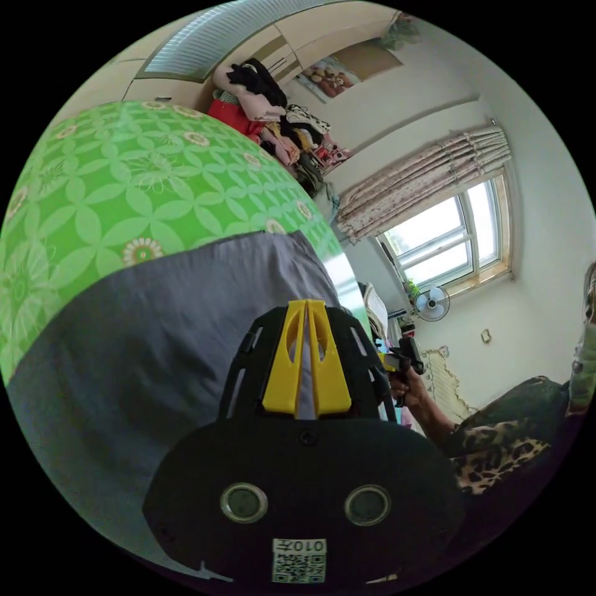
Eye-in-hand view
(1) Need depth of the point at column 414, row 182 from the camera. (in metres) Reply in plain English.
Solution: The z-distance from the camera to the point at column 414, row 182 is 1.14 m.
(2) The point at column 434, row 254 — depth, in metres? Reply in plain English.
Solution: Looking through the camera, the point at column 434, row 254 is about 2.04 m away.
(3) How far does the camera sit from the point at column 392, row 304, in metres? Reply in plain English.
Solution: From the lens, the point at column 392, row 304 is about 2.62 m away.
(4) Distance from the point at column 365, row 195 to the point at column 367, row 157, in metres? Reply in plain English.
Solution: Measured in 3D, the distance from the point at column 367, row 157 to the point at column 365, row 195 is 0.40 m.
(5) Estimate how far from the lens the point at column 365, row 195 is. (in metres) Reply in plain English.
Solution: Looking through the camera, the point at column 365, row 195 is about 1.39 m away.
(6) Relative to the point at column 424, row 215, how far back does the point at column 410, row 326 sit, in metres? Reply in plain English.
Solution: The point at column 410, row 326 sits deeper in the scene than the point at column 424, row 215, by 0.84 m.
